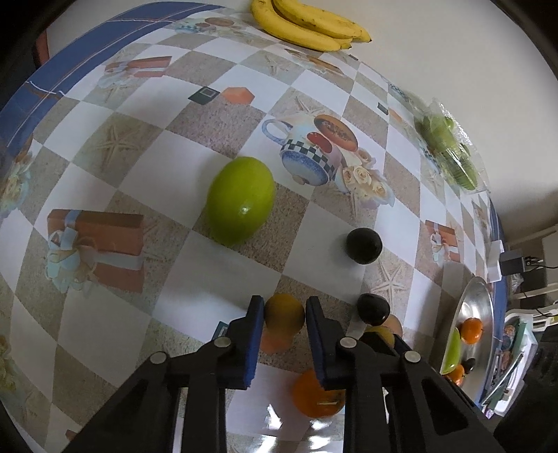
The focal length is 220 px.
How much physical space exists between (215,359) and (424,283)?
0.222 metres

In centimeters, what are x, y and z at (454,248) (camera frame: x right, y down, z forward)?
(24.8, 0.5, 23.8)

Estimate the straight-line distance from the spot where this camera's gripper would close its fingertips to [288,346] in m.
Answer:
0.034

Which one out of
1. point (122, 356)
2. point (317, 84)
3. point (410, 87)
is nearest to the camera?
point (122, 356)

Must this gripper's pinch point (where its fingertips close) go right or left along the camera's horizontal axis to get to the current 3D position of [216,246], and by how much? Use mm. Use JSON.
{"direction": "left", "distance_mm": 42}

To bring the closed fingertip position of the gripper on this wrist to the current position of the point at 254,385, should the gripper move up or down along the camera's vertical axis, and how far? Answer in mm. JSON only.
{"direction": "down", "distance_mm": 59}

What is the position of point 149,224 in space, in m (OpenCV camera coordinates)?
(-0.087, -0.013, 0.120)

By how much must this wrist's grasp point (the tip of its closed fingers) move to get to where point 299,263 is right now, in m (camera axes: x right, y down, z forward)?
(0.012, -0.022, 0.020)

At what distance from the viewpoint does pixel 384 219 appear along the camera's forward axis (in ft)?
0.622

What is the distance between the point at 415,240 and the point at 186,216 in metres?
0.220

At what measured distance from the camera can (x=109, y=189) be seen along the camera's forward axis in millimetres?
112

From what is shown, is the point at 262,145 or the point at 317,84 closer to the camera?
the point at 262,145

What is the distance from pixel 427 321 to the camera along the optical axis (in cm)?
18.9

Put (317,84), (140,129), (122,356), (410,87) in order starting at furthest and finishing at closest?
(410,87)
(317,84)
(140,129)
(122,356)

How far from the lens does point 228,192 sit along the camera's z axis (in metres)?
0.110

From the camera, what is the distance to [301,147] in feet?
0.565

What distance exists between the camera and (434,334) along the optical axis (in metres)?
0.191

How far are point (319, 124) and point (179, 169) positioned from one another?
0.139 metres

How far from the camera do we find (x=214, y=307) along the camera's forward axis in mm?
124

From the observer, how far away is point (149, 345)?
104 mm

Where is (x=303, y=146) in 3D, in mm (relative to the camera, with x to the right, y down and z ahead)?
(18, -87, 173)

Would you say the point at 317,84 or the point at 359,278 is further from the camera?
the point at 317,84

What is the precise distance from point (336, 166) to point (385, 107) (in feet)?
0.645

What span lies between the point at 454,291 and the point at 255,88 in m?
0.347

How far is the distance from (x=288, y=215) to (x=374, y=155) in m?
0.134

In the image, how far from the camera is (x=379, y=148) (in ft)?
0.702
